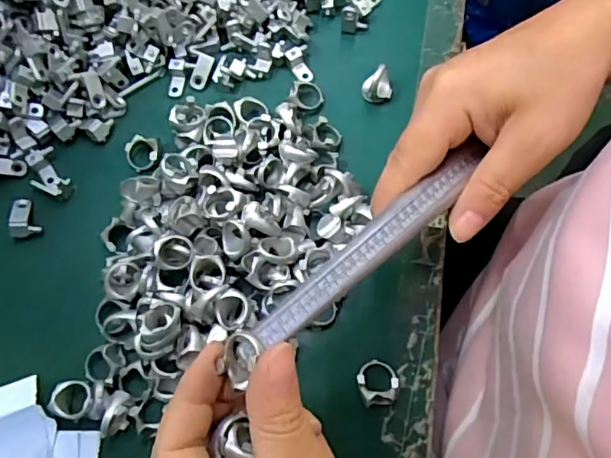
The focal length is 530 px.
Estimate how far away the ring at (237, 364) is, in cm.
20.3
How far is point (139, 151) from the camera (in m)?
0.33
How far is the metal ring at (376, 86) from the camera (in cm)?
34.4
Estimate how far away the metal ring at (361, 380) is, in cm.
28.3
